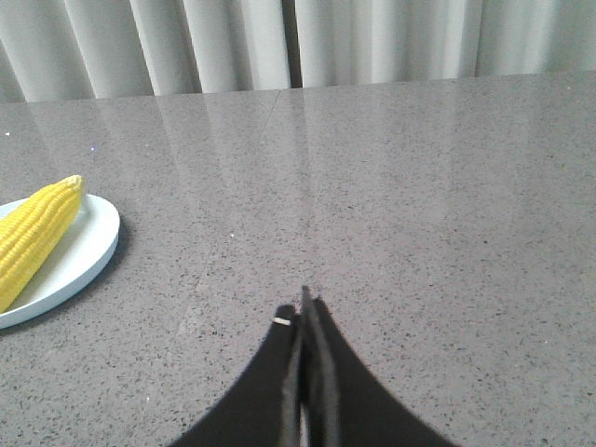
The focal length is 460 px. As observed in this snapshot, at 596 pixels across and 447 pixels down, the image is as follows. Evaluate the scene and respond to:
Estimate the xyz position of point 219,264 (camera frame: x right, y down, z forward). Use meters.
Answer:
(-0.065, 0.045, 0.394)

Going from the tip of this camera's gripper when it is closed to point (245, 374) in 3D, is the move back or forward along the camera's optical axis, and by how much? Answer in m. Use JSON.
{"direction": "back", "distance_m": 0.035}

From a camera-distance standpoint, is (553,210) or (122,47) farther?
(122,47)

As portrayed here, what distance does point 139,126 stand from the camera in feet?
2.222

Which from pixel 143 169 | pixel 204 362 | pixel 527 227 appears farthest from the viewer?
pixel 143 169

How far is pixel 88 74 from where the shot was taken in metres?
0.790

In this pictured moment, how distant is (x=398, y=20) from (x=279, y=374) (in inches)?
28.03

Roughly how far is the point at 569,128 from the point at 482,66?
23.6cm

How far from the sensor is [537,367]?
0.283m

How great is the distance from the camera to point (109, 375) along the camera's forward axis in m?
0.310

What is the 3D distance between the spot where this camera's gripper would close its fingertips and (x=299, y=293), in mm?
240

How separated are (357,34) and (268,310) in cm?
53.3

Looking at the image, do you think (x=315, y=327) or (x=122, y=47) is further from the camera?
(x=122, y=47)

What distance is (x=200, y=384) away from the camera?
11.67 inches

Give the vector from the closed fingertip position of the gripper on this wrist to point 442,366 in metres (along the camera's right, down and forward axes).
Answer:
(0.090, 0.065, 0.174)

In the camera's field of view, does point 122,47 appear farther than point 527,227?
Yes

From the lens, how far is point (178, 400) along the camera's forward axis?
0.288 m

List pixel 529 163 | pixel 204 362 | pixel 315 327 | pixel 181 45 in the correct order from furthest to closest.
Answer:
pixel 181 45
pixel 529 163
pixel 204 362
pixel 315 327

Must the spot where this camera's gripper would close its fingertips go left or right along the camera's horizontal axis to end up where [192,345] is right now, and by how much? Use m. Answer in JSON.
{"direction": "left", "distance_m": 0.075}

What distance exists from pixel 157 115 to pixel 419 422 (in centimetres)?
70.7

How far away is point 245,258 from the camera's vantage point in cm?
39.8

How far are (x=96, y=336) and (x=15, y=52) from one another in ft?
2.163

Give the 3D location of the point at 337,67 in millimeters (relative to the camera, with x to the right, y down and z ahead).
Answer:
(70, -240, 759)

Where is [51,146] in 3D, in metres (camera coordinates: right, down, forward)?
(-0.340, -0.092, 0.646)

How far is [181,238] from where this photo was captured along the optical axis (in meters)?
0.432

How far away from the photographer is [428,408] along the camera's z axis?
0.268 m

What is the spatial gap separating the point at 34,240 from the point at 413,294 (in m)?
0.314
